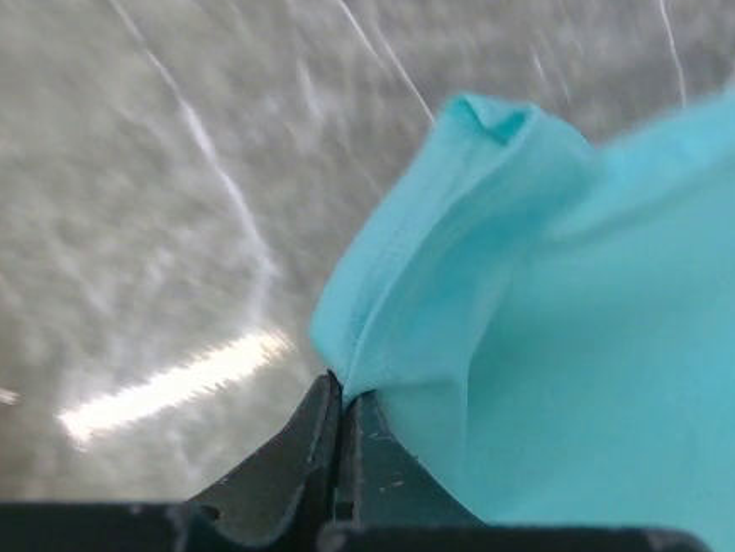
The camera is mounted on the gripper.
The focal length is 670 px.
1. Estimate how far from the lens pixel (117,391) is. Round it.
approx. 13 inches
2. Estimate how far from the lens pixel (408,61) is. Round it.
approx. 14 inches
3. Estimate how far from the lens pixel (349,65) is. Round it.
approx. 14 inches
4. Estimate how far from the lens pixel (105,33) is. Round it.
approx. 14 inches
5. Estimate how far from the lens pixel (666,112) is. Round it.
approx. 14 inches
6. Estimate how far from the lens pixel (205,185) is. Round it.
approx. 13 inches
